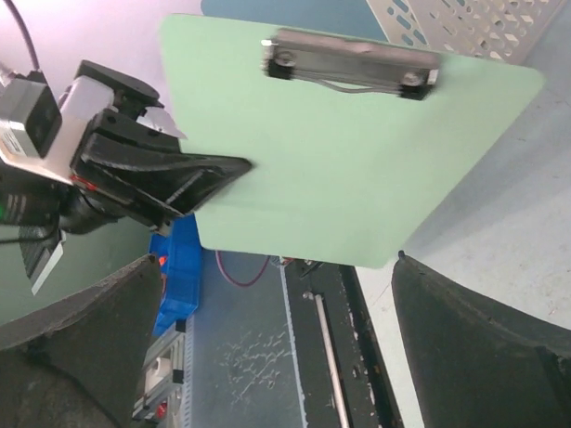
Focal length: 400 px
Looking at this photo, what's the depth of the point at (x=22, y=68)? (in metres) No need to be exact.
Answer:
approx. 0.75 m
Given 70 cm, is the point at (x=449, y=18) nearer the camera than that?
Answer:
yes
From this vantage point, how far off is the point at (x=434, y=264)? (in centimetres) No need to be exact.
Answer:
approx. 46 cm
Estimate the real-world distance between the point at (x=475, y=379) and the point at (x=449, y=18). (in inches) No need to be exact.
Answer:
approx. 16 in
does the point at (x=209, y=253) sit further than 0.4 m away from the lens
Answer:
yes
